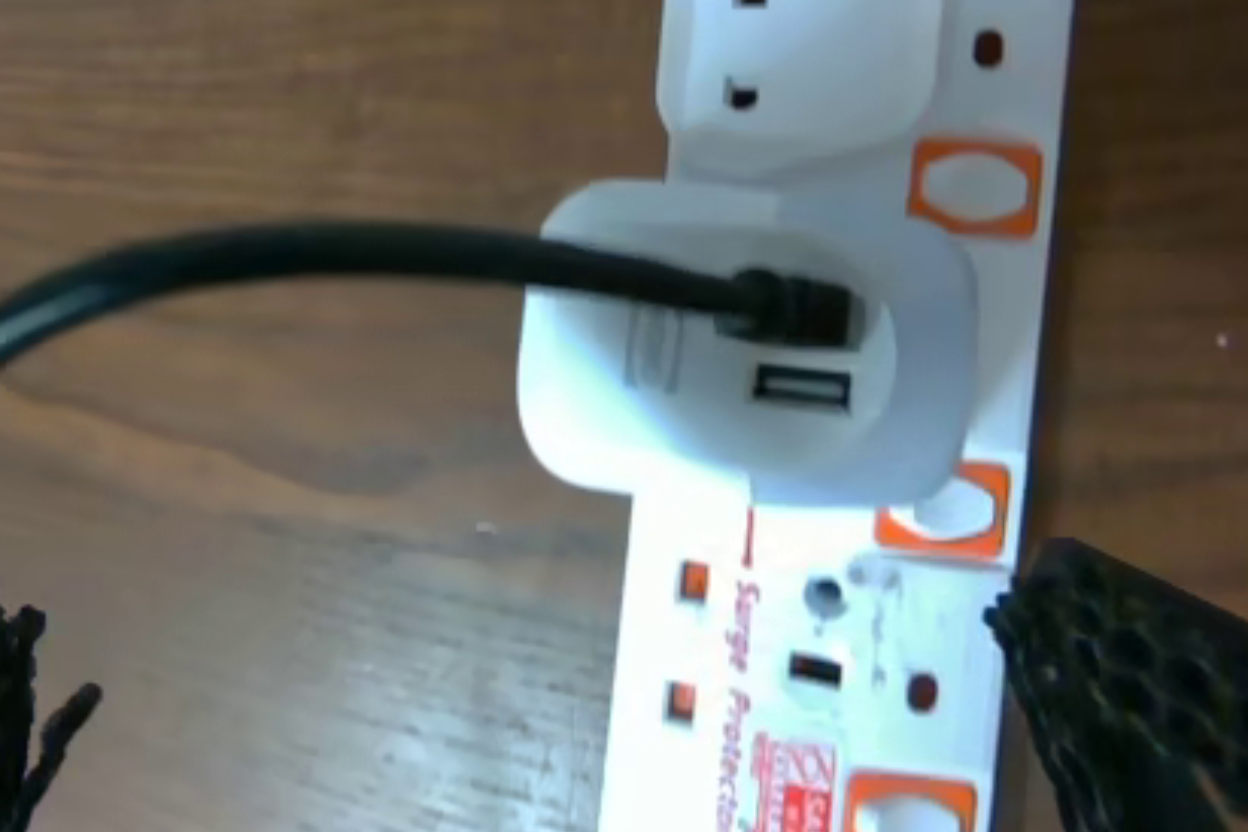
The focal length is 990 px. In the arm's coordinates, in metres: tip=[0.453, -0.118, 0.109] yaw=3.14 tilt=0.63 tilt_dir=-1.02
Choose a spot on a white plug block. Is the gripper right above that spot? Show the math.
White plug block: pixel (736, 371)
Where the gripper would land: (667, 538)
Error right in the picture ≈ 0.018 m
Error up in the picture ≈ 0.030 m
Picture right, in the arm's axes = (cos(yaw), sin(yaw)) = (cos(3.14), sin(3.14)) = (-1.000, 0.002)
Picture up, in the arm's axes = (-sin(yaw), cos(yaw)) = (-0.002, -1.000)
Move = error right × picture right + error up × picture up = 0.018 × (-1.000, 0.002) + 0.030 × (-0.002, -1.000) = (-0.018, -0.030) m
Target = tip + move = (0.453, -0.118) + (-0.018, -0.030) = (0.435, -0.148) m
Distance to move = √((-0.018)² + (-0.030)²) = 0.035 m
Lined up (within 0.02 m)? 0.035 ≥ 0.02, so no
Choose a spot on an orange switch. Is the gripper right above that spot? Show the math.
Orange switch: pixel (976, 189)
Where the gripper would land: (667, 538)
Error right in the picture ≈ 0.054 m
Error up in the picture ≈ 0.062 m
Picture right, in the arm's axes = (cos(yaw), sin(yaw)) = (cos(3.14), sin(3.14)) = (-1.000, 0.002)
Picture up, in the arm's axes = (-sin(yaw), cos(yaw)) = (-0.002, -1.000)
Move = error right × picture right + error up × picture up = 0.054 × (-1.000, 0.002) + 0.062 × (-0.002, -1.000) = (-0.054, -0.062) m
Target = tip + move = (0.453, -0.118) + (-0.054, -0.062) = (0.399, -0.180) m
Distance to move = √((-0.054)² + (-0.062)²) = 0.082 m
Lined up (within 0.02 m)? 0.082 ≥ 0.02, so no
